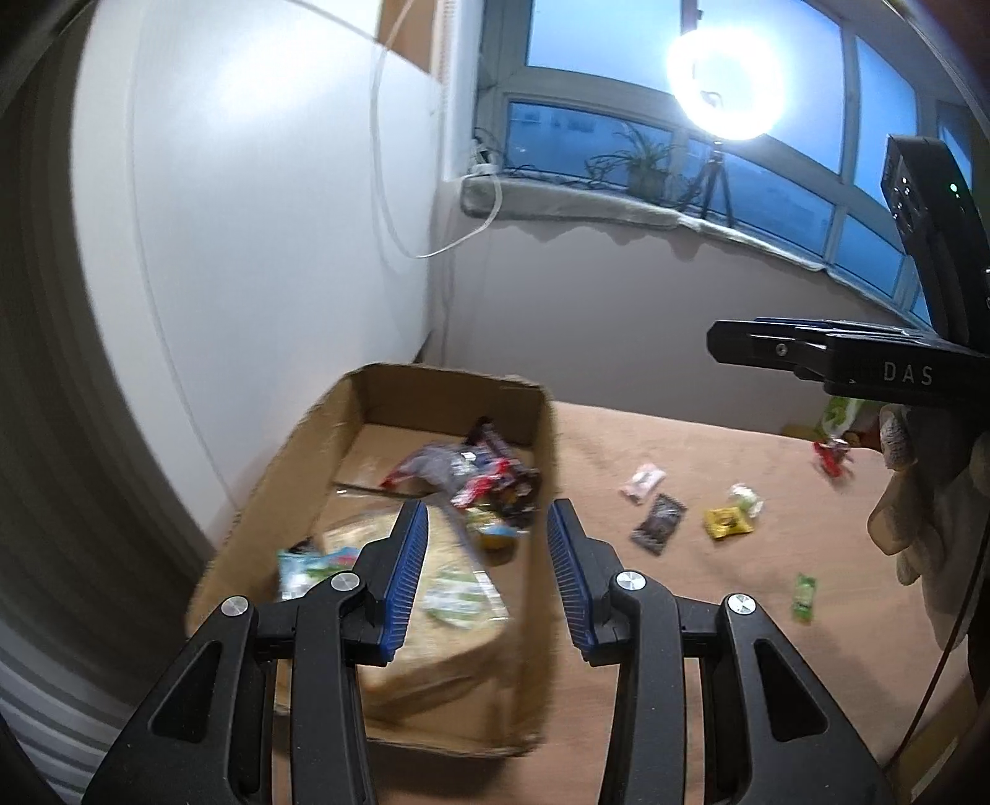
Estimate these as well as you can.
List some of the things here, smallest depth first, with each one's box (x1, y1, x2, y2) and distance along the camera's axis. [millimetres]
1. bread in plastic bag: [312, 493, 508, 721], 170 mm
2. yellow candy: [704, 507, 754, 539], 262 mm
3. black candy wrapper: [631, 494, 686, 555], 268 mm
4. cardboard box: [186, 365, 561, 757], 332 mm
5. black tripod: [676, 141, 735, 228], 595 mm
6. potted plant: [585, 124, 672, 204], 987 mm

